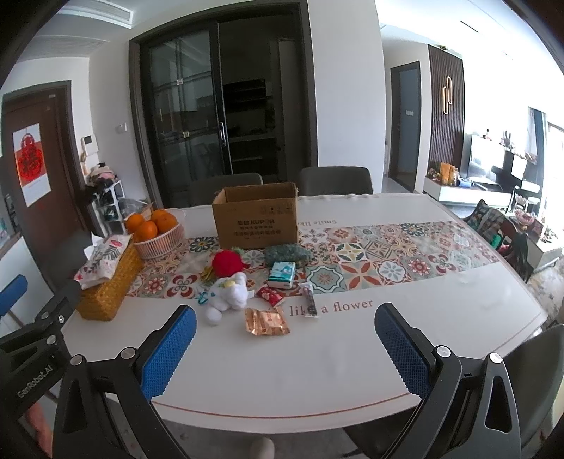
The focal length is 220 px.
is the tissue pack at (282, 273) more distant from the lens than the white plush toy at (227, 296)

Yes

Does the open cardboard box at (256, 214) or the wicker tissue box at (106, 278) sit farther from the camera?

The open cardboard box

Is it the dark green soft pouch at (288, 255) or the spot at pixel (458, 187) that's farther from the camera?

The spot at pixel (458, 187)

The red pompom toy at (227, 263): less than 110 cm from camera?

Yes

Is it the spot at pixel (207, 124) or the spot at pixel (262, 423) that's closer to the camera?

The spot at pixel (262, 423)

